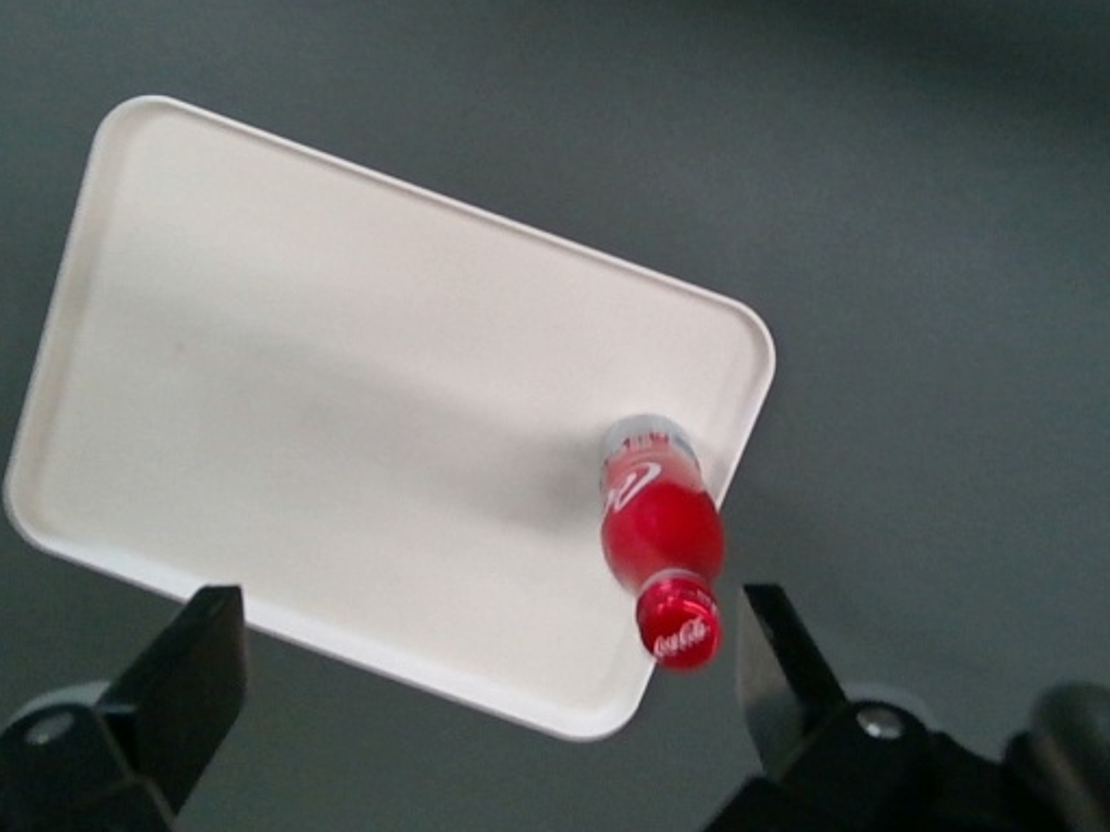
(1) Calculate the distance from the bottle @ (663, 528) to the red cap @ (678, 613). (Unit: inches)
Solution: 1.8 inches
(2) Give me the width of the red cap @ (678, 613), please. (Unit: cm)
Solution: 2.7 centimetres
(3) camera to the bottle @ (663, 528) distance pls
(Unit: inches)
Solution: 12.8 inches
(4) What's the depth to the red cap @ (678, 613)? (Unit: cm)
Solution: 28.4 centimetres
